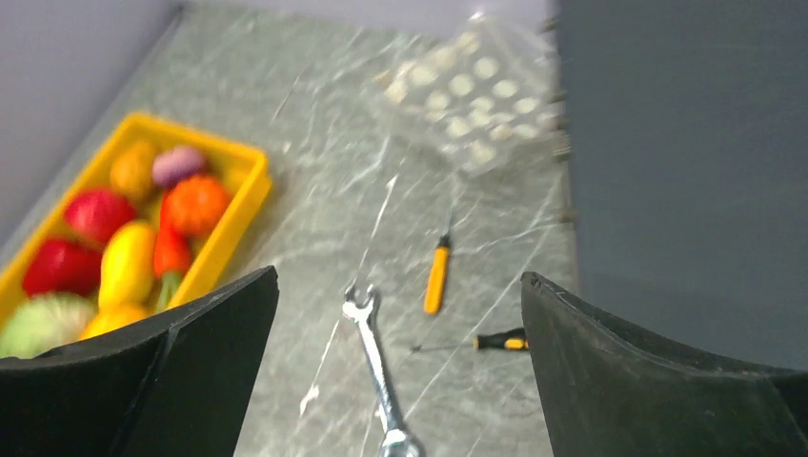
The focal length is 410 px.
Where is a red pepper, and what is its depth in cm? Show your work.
Position in the image: (66, 266)
Endpoints: (61, 240), (61, 290)
Apparent size = 290 − 240 = 50 px
Physical size ≈ 6.3 cm
Depth = focal length × physical size ÷ apparent size = 410 × 6.3 ÷ 50 = 51.7 cm
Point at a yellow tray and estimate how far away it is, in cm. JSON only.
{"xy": [236, 161], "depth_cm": 57.6}
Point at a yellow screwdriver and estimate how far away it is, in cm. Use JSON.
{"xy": [433, 299], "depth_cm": 49.9}
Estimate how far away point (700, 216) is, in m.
0.207
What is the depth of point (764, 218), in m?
0.200
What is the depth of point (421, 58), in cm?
55.6
